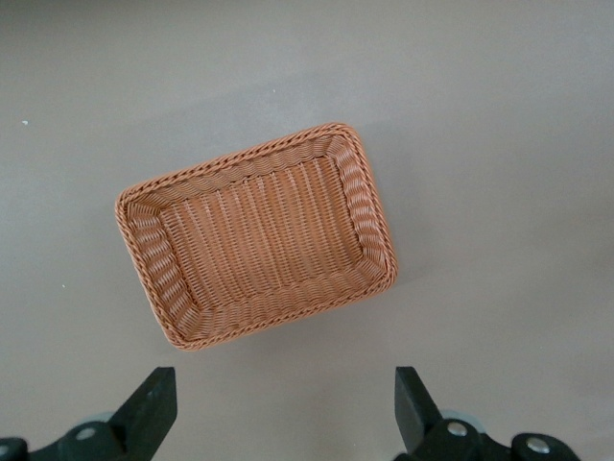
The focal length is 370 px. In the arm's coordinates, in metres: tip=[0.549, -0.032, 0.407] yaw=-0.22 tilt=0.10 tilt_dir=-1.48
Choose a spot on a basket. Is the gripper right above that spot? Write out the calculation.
Basket: pixel (254, 239)
Spot straight below the gripper: (295, 228)
Error right in the image ≈ -0.061 m
Error up in the image ≈ -0.015 m
Image right, in the arm's axes = (cos(yaw), sin(yaw)) = (cos(-0.22), sin(-0.22)) = (0.976, -0.218)
Image up, in the arm's axes = (-sin(yaw), cos(yaw)) = (0.218, 0.976)
Move = error right × image right + error up × image up = -0.061 × (0.976, -0.218) + (-0.015) × (0.218, 0.976) = (-0.063, -0.001) m
Goal = tip + move = (0.549, -0.032) + (-0.063, -0.001) = (0.486, -0.033) m
Length of the move = √((-0.063)² + (-0.001)²) = 0.063 m
Lined up (within 0.02 m)? 0.063 ≥ 0.02, so no
